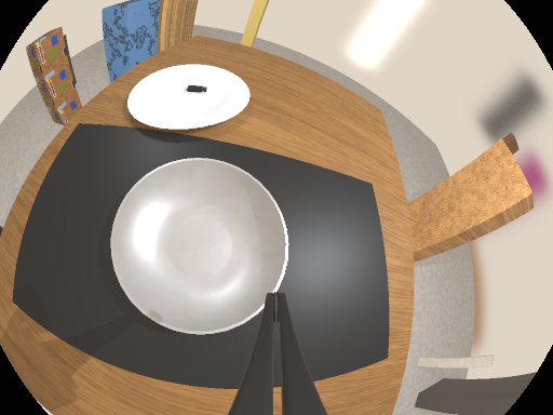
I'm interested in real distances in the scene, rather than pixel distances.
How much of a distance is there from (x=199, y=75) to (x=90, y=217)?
363 millimetres

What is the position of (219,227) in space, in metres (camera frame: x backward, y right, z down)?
(-0.222, -0.068, 0.024)

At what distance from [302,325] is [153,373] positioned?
0.625 feet

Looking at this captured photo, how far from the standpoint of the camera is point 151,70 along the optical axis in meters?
0.31

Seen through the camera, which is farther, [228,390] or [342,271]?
[342,271]

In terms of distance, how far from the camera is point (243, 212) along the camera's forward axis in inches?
9.11

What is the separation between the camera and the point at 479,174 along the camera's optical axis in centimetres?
69.1

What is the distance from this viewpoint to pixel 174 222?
8.08 inches

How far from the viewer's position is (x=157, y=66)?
32.6cm

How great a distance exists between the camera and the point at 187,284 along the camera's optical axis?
181 mm

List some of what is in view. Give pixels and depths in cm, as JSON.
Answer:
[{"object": "bowl", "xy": [199, 245], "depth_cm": 20.5}, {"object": "plug", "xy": [197, 89], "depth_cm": 30.5}, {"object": "plate", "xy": [183, 106], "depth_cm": 28.6}]

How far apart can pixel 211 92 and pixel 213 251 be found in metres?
0.31

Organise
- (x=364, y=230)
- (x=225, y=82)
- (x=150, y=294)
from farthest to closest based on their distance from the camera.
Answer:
(x=225, y=82)
(x=364, y=230)
(x=150, y=294)

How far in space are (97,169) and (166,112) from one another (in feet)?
0.49

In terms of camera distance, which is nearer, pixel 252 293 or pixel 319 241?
pixel 252 293

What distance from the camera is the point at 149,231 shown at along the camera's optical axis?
0.18 metres

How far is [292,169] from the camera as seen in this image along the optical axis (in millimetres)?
305

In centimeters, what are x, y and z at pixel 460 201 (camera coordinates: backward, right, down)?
(-81.1, 115.9, -3.7)
